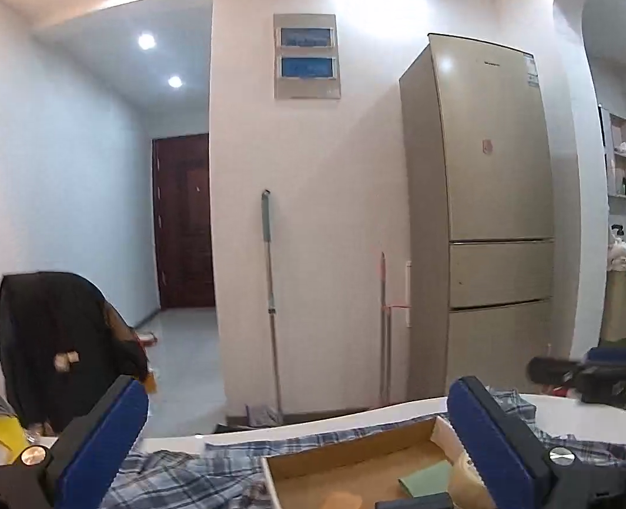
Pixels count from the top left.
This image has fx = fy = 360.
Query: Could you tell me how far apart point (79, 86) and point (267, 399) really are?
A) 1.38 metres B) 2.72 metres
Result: B
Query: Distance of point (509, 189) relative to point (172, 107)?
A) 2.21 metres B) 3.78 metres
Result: B
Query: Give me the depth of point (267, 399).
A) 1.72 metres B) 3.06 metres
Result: A
